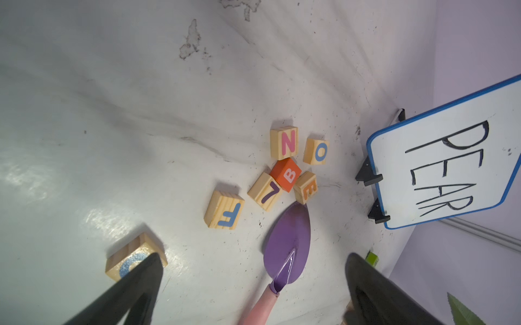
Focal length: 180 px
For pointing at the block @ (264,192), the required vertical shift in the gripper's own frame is down.
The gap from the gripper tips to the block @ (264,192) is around 10.1 cm.
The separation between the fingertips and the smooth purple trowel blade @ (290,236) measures 14.7 cm.
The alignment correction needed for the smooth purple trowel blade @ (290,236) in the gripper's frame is 4.3 cm right and 9.6 cm down.
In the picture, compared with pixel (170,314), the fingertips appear higher.
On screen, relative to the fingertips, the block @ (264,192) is higher.
